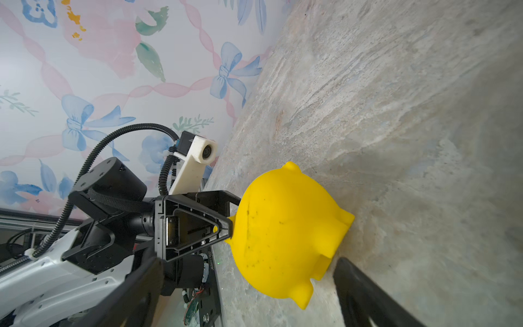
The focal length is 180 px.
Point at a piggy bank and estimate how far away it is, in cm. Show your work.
Position in the image: (291, 225)
Endpoints: (239, 206), (332, 257)
Size in the image = √((332 − 239)² + (257 − 206)²) = 106 px
Actual size ≈ 8.7 cm
Depth = focal length × actual size / size in the image = 180 × 8.7 / 106 = 14.8 cm
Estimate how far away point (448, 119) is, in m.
0.154
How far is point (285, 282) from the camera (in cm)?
15.3
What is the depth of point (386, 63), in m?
0.212
